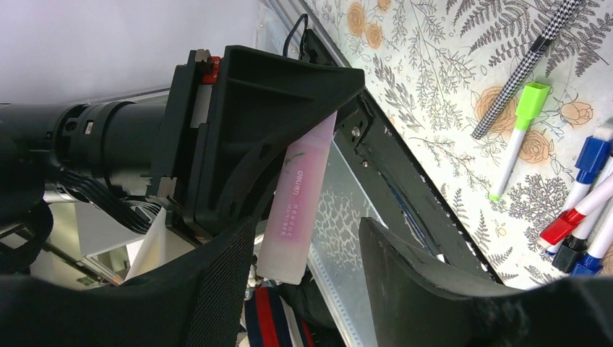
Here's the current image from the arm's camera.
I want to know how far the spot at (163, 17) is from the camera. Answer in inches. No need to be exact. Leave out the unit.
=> 23
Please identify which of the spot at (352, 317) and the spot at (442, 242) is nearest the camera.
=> spot at (442, 242)
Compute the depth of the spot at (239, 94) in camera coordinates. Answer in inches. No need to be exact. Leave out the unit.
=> 7
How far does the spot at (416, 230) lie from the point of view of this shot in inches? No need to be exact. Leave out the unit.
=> 16
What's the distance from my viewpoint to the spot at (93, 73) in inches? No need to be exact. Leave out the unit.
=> 24
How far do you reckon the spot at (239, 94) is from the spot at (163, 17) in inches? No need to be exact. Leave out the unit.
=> 22
